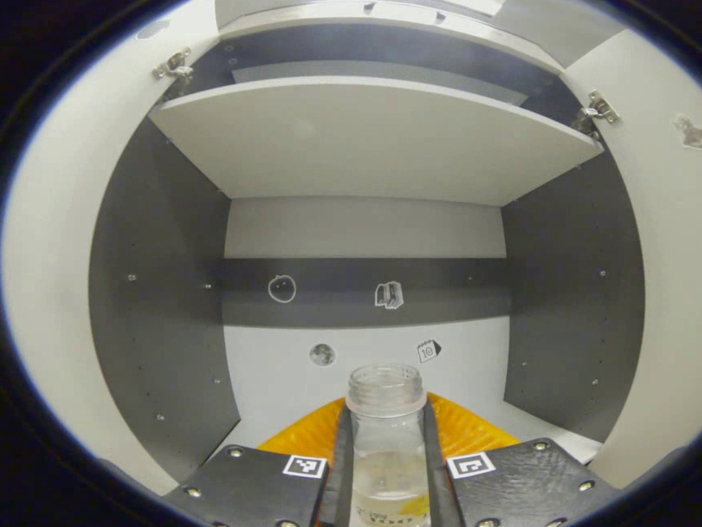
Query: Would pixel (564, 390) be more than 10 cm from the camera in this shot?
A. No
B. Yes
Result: B
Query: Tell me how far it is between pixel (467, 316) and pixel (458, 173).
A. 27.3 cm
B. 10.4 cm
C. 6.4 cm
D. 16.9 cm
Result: A
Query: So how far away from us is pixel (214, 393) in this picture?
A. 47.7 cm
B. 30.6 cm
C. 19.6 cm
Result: B
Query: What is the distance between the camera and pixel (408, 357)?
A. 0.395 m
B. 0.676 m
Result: A
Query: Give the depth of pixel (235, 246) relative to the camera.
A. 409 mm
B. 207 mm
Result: A
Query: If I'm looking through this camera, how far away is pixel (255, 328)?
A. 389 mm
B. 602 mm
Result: A
